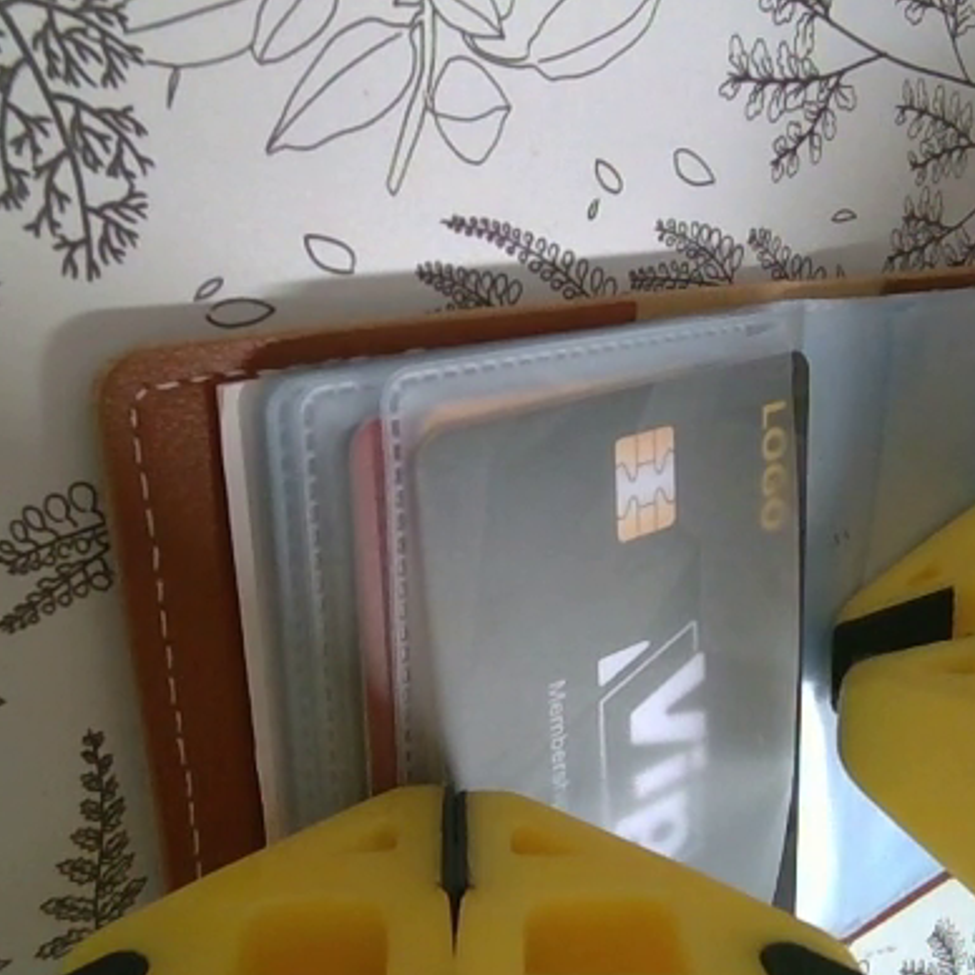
Q: For this frame, decide whether the end effector is aligned with the grey credit card to within 0.58 inches.
A: Nope
Q: How distant is the brown card holder located at (159,390) from the gripper fingertips? A rough figure will do. Reply in plain English.
A: The gap between the jaw tips and the brown card holder located at (159,390) is about 2 inches.
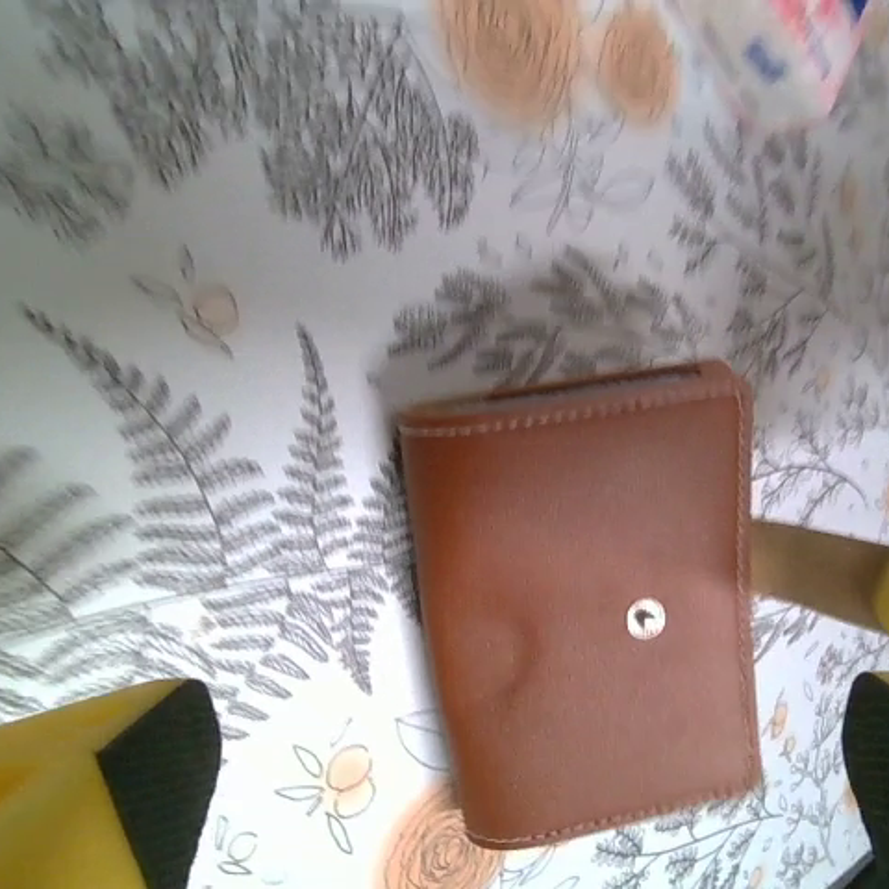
Q: How distant is the card holder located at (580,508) from the gripper fingertips? A rough figure will do. Reply in plain English.
A: The gap between the jaw tips and the card holder is about 2 inches.
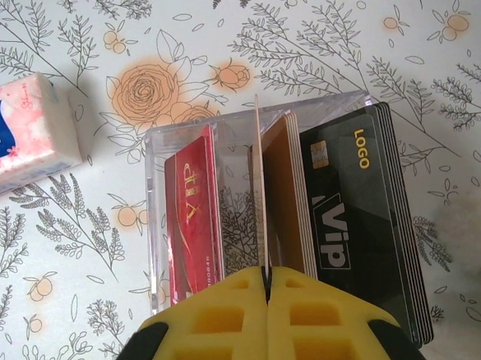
Q: How distant is the tissue pack from the gripper fingertips? A rough figure will do. Reply in plain English.
A: The gap between the jaw tips and the tissue pack is about 6 inches.
